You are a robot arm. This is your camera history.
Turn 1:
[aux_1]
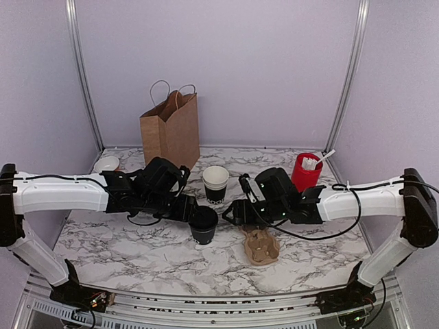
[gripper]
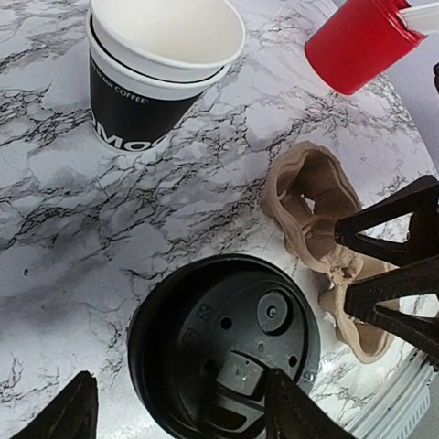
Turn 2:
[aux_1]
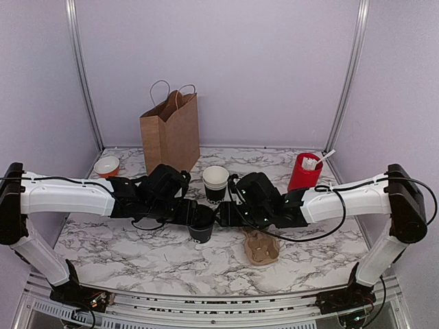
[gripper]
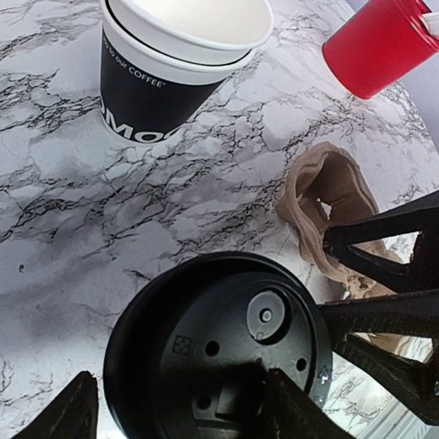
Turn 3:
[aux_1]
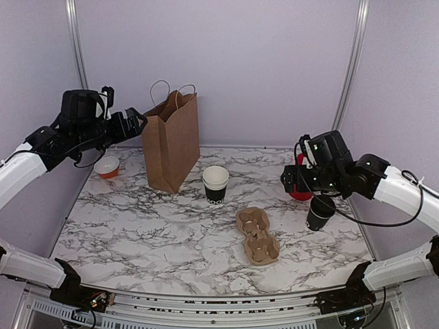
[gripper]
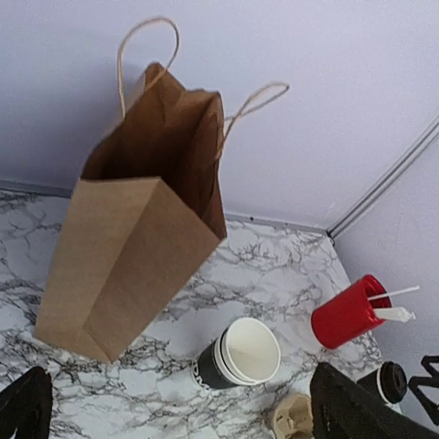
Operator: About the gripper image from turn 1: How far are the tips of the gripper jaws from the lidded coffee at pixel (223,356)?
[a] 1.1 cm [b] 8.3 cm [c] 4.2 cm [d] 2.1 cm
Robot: [d]
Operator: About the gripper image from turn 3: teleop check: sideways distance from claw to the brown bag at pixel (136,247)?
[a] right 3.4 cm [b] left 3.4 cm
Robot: [b]
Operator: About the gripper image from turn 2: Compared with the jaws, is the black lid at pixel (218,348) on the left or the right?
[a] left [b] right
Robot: [b]
